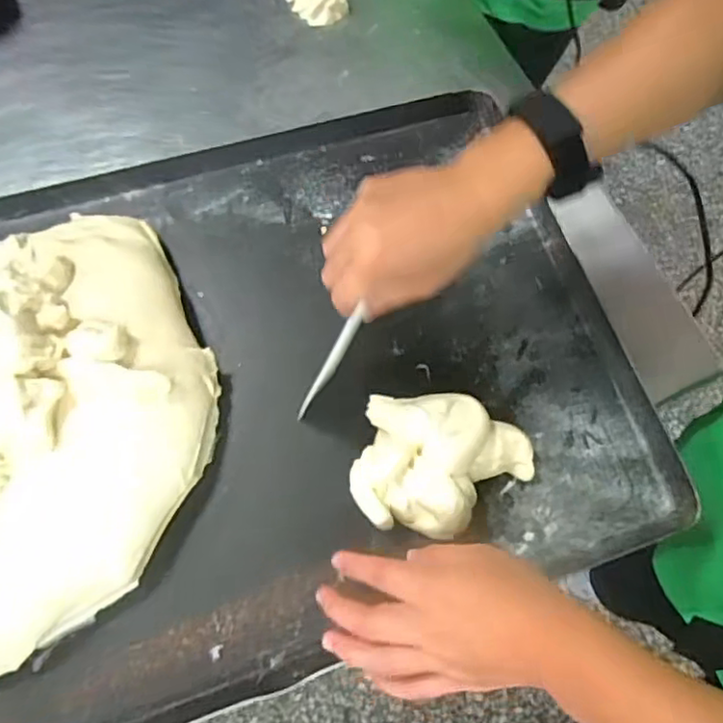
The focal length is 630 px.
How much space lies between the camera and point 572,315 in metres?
0.470

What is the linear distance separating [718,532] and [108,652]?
0.407 meters

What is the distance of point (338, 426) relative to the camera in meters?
0.458

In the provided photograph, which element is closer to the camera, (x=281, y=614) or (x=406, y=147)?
(x=281, y=614)

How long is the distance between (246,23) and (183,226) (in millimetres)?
232

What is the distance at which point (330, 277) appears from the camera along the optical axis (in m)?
0.372

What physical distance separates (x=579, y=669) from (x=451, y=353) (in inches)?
8.83

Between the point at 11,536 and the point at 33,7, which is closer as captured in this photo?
the point at 11,536

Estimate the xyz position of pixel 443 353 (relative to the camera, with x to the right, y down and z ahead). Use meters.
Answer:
(0.063, -0.007, 0.467)

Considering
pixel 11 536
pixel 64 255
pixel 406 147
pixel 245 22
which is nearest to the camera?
pixel 11 536

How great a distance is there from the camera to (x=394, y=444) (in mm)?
415

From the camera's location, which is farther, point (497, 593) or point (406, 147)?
point (406, 147)

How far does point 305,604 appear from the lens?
41.7 cm

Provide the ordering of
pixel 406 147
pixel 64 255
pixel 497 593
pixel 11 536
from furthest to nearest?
pixel 406 147, pixel 64 255, pixel 11 536, pixel 497 593

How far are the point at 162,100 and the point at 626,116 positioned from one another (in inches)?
16.60

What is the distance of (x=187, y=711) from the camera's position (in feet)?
1.272

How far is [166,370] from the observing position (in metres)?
0.427

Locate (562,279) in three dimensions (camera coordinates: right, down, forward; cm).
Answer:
(16.0, -6.5, 47.9)

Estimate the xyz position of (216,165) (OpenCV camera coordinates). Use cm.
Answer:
(-11.9, -16.5, 52.8)

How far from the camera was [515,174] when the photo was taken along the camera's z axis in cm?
33.3

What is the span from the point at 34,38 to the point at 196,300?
0.337 meters

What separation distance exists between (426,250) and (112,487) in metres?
0.241

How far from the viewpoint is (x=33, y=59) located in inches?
23.48
